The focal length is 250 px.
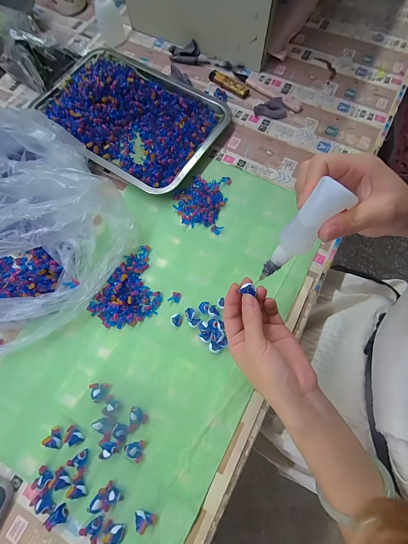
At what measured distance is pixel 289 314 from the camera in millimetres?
324

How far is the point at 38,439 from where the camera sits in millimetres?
292

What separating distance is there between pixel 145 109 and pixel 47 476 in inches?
21.30

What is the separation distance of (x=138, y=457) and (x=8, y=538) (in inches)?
6.20

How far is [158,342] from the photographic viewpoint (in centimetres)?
32.2

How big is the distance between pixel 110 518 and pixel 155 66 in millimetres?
710

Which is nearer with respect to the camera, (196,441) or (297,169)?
(196,441)

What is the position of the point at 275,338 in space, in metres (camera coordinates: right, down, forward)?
(0.076, 0.070, 0.259)

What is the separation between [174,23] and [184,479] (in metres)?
0.75

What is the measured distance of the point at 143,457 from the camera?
282 mm

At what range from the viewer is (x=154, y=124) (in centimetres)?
42.1

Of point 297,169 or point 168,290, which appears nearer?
point 168,290

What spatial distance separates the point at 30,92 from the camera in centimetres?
47.0

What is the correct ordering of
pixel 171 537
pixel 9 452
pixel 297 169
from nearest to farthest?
pixel 171 537, pixel 9 452, pixel 297 169

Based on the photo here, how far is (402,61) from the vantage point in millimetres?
456

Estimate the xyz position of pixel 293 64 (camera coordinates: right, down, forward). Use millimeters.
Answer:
(172, -395, 470)

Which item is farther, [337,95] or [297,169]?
[337,95]

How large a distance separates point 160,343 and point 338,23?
711 mm

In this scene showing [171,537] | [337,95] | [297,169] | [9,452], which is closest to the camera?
[171,537]

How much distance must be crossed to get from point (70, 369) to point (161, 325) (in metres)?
0.13

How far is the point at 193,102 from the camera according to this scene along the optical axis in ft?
1.41

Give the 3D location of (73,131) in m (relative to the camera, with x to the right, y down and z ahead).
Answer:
(-0.211, -0.228, 0.400)

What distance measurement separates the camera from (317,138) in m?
0.42
